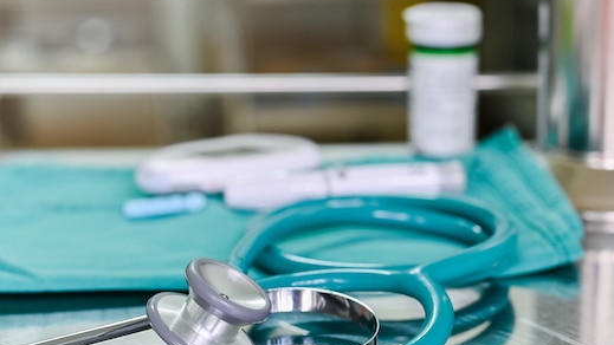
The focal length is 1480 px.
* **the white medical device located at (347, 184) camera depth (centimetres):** 75
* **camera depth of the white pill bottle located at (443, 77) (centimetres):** 81
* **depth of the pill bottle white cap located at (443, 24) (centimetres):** 80
